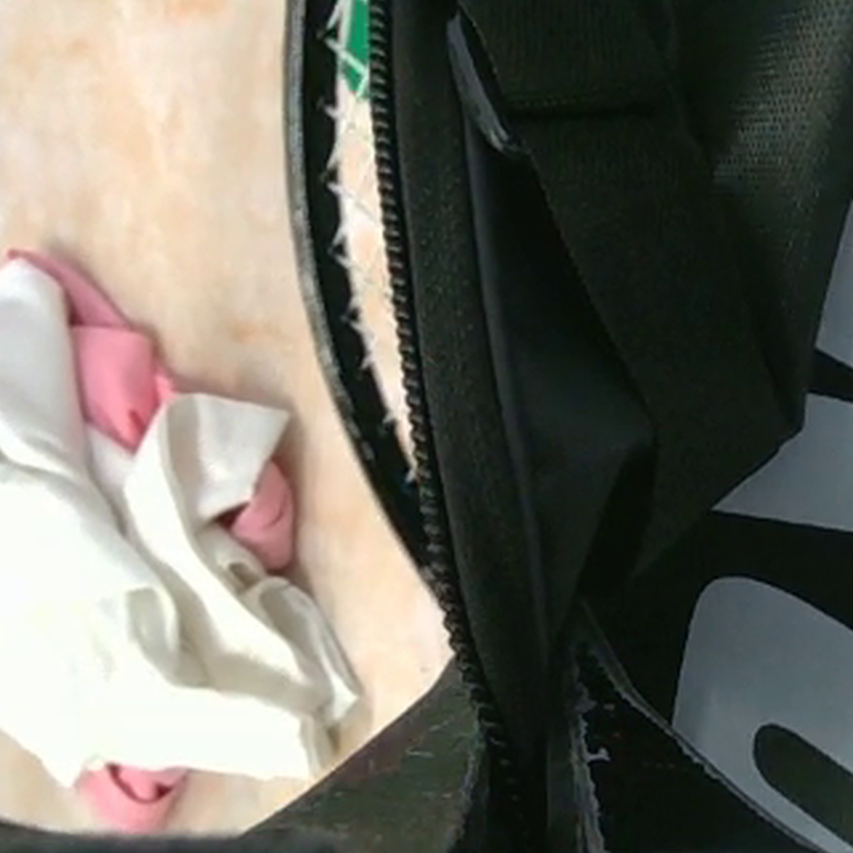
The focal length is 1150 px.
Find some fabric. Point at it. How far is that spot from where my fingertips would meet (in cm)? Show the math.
Where the fingertips would meet: at (538, 618), depth ≈ 14.9 cm
Fabric: at (126, 644), depth ≈ 42.8 cm
Forward = object depth − fingertip depth = 42.8 − 14.9 = 27.9 cm
Right of the fingertips ≈ -16.1 cm
Down from the fingertips ≈ 4.8 cm
Total distance = √(forward² + right² + down²) = √(27.9² + (-16.1)² + 4.8²) = 32.6 cm
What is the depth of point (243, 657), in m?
0.424
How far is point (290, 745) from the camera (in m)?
0.415
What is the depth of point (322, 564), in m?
0.428
